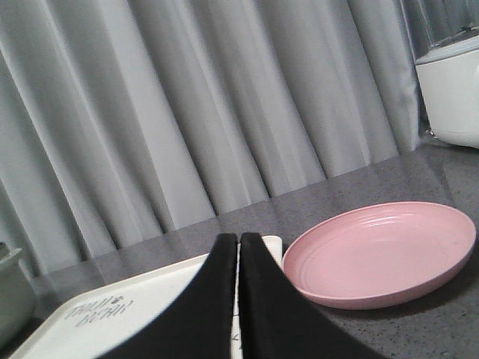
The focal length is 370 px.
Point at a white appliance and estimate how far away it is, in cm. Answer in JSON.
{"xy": [447, 71], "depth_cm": 59.1}
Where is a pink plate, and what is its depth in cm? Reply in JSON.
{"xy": [379, 256], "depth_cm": 40.7}
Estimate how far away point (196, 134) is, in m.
0.810
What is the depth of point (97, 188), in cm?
86.1
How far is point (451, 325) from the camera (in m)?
0.286
